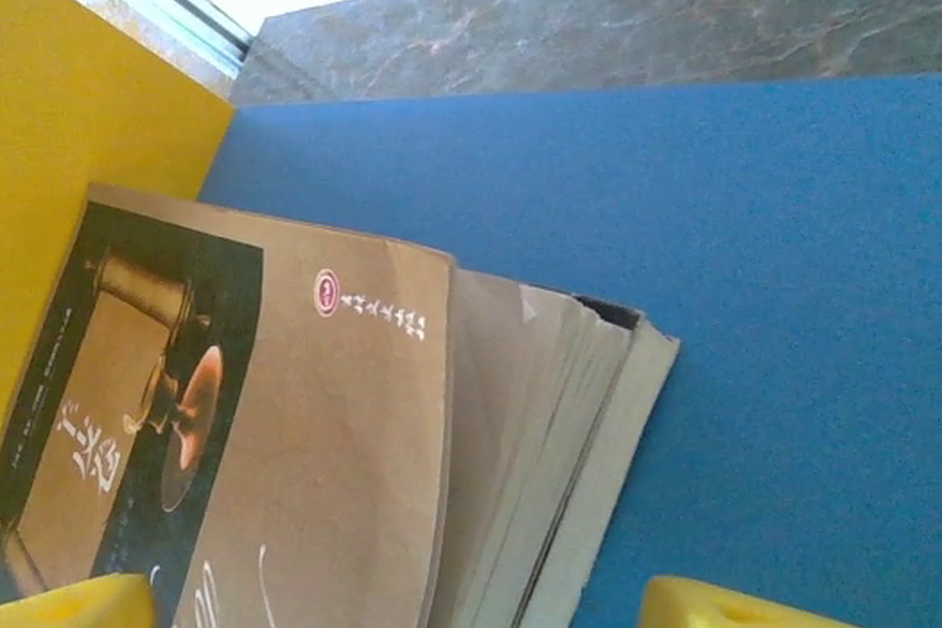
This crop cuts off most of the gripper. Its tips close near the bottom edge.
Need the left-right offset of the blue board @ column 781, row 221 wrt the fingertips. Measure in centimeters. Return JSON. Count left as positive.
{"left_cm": -6.5}
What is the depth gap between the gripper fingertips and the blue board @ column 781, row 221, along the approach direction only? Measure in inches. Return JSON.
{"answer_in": 1.8}
